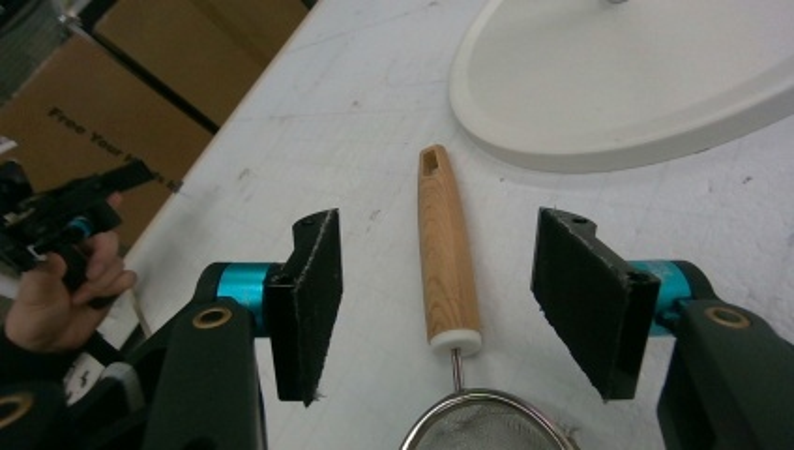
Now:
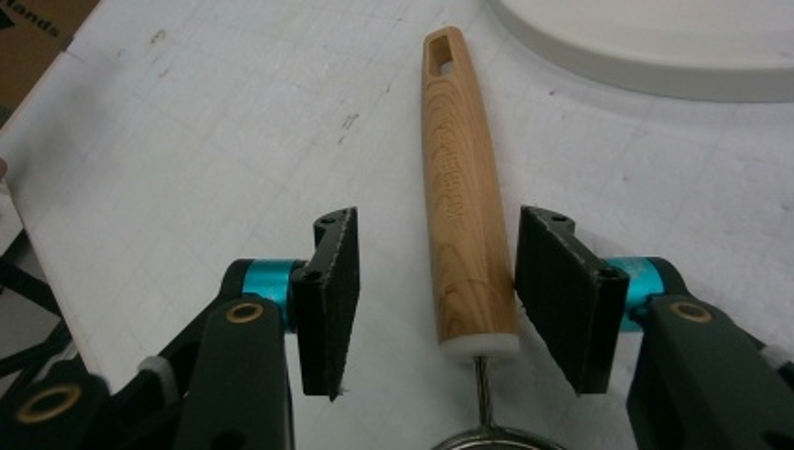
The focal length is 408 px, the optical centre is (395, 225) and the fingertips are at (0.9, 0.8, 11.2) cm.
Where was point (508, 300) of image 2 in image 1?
[474, 310]
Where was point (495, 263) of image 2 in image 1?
[464, 288]
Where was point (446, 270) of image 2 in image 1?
[432, 293]
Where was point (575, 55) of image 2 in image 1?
[510, 154]
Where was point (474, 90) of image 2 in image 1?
[452, 183]
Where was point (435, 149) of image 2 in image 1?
[425, 221]
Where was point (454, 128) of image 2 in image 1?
[437, 207]
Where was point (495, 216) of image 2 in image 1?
[464, 260]
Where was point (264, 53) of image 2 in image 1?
[317, 176]
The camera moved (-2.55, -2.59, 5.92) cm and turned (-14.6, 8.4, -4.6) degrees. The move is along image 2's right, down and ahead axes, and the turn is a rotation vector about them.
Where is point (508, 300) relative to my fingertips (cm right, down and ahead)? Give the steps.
Match in image 1: (474, 310)
Lens distortion: small
Corrected for the turn = (474, 310) rotated by (14.6, -8.4, 4.6) degrees = (409, 208)
Parallax in x = 409 - 508 = -99 px
Pixels from centre = 409 - 395 = 14 px
Depth = (focal length * move right - pixels from centre * move ahead) / parallax = (408 * (-2.55) - 14 * 5.92) / (-99) = (-1040.4 - 82.88) / (-99) = -1123.28 / (-99) = 11.3 cm
Right of the camera = (x - centre x) * depth / focal length = (508 - 395) * 11.3 / 408 = 3.1 cm
Down from the camera = (y - centre y) * depth / focal length = (300 - 225) * 11.3 / 408 = 2.1 cm
From the fingertips = (right, down, depth) - fingertips = (3.1, 2.1, 11.3) - (0.9, 0.8, 11.2) = (2.2, 1.3, 0.1) cm
Between the fingers? maybe
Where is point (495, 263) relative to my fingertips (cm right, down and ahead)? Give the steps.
Match in image 1: (464, 288)
Lens distortion: small
Corrected for the turn = (464, 288) rotated by (14.6, -8.4, 4.6) degrees = (402, 186)
Parallax in x = 402 - 495 = -93 px
Pixels from centre = 402 - 395 = 7 px
Depth = (focal length * move right - pixels from centre * move ahead) / parallax = (408 * (-2.55) - 7 * 5.92) / (-93) = (-1040.4 - 41.44) / (-93) = -1081.84 / (-93) = 11.6 cm
Right of the camera = (x - centre x) * depth / focal length = (495 - 395) * 11.6 / 408 = 2.8 cm
Down from the camera = (y - centre y) * depth / focal length = (263 - 225) * 11.6 / 408 = 1.1 cm
From the fingertips = (right, down, depth) - fingertips = (2.8, 1.1, 11.6) - (0.9, 0.8, 11.2) = (1.9, 0.3, 0.4) cm
Between the fingers? yes
